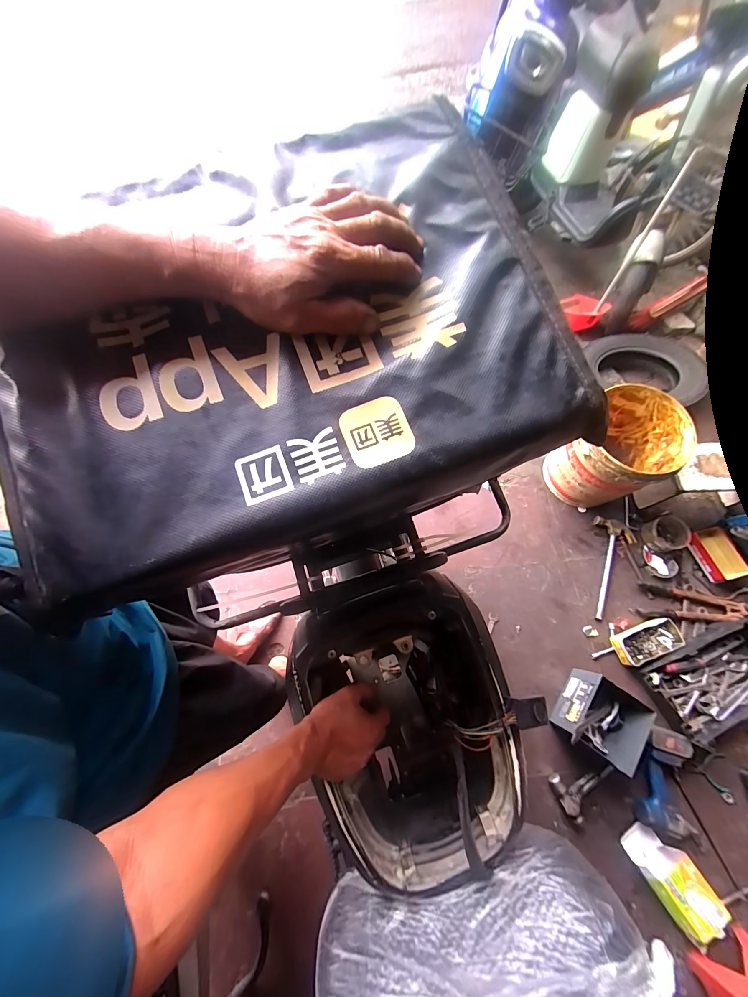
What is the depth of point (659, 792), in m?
0.893
